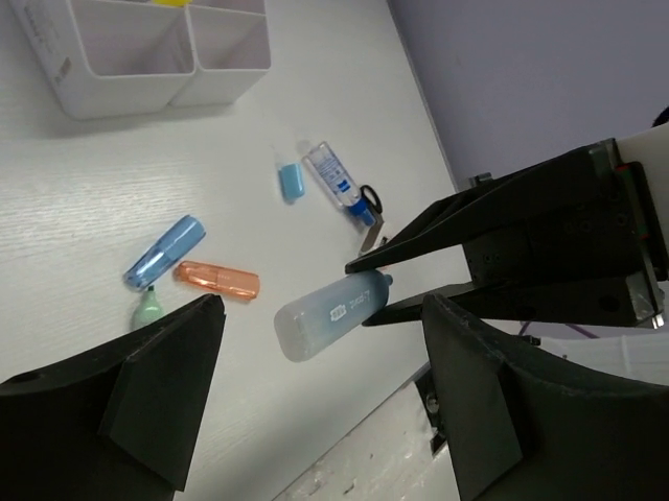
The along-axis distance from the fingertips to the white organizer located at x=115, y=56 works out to 27.8 cm.
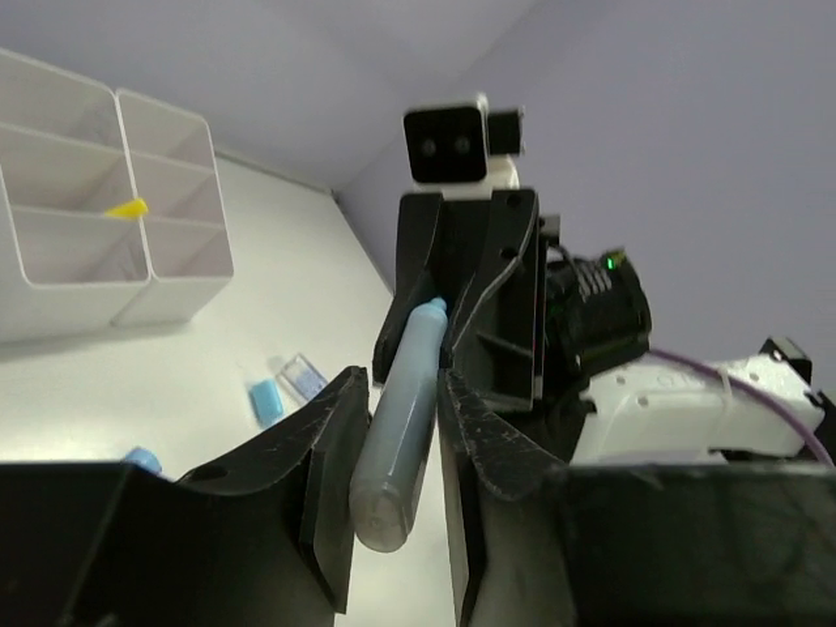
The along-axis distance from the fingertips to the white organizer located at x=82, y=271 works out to 20.7 cm.
